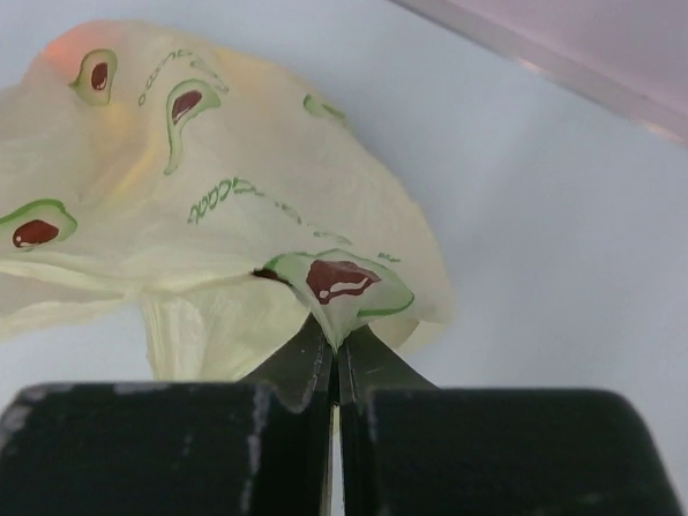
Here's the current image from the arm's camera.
how far pixel <685, 299> from pixel <642, 39>
[inches]
Answer: 7.8
Distance between pixel <505, 171> and pixel <510, 148> please
[inches]
Answer: 0.9
Pixel <69, 368> is how far from the camera? [inches]
Answer: 14.7
Does pixel <505, 171> fall at a range of less than 20 in from the camera? Answer yes or no.
Answer: Yes
Give the 3D distance separating pixel <69, 368> and pixel <324, 79>. [inches]
Answer: 13.1
I need to know which of pixel <685, 299> and pixel <324, 79> is farther from the camera.
Answer: pixel <324, 79>
What's the camera depth reading for pixel <642, 39>? [inches]
Answer: 13.3
Given 10 in, is pixel <510, 148> nearer the camera than that? Answer yes or no.
Answer: No
